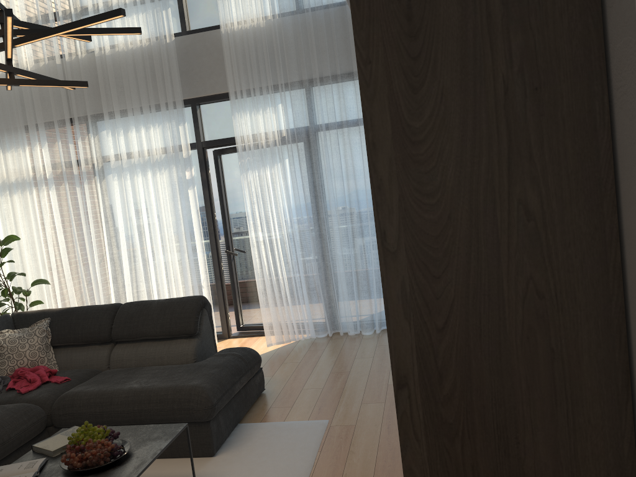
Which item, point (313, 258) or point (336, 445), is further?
point (313, 258)

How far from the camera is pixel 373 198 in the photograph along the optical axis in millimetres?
784

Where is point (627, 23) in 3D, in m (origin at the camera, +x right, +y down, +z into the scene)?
(0.36, -0.25, 0.65)

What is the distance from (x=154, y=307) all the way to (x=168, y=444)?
1.56 metres

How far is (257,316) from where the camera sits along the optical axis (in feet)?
19.4

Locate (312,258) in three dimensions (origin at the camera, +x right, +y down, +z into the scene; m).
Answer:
(-0.06, 0.20, 5.35)

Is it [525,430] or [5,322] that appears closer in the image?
[525,430]

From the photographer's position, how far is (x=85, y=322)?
3976 mm

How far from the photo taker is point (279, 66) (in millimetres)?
5099

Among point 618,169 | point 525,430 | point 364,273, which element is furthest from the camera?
point 364,273

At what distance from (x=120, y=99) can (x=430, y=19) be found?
5.28m

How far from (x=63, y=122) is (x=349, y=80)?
118 inches

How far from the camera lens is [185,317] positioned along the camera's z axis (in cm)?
381

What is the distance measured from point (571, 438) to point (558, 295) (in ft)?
0.67

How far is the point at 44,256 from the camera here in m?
5.78

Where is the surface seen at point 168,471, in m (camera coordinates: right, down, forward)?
(-0.80, 1.25, 2.95)

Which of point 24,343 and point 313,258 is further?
point 313,258

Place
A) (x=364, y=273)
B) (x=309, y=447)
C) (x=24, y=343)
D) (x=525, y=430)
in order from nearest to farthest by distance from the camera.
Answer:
(x=525, y=430) < (x=309, y=447) < (x=24, y=343) < (x=364, y=273)

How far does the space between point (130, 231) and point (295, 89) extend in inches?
88.5

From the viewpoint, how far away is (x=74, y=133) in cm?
592

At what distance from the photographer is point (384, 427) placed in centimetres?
320

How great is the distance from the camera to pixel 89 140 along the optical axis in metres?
5.69

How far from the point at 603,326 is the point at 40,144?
610 cm
